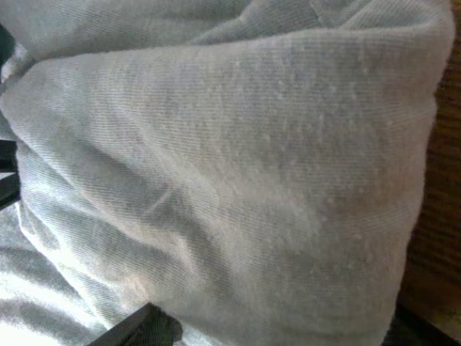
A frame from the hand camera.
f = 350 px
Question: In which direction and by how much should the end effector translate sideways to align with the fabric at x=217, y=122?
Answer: 1.3 cm to the left.

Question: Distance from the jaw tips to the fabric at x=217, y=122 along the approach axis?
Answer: 0.6 cm.

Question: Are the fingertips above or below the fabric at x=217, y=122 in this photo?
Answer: Below.

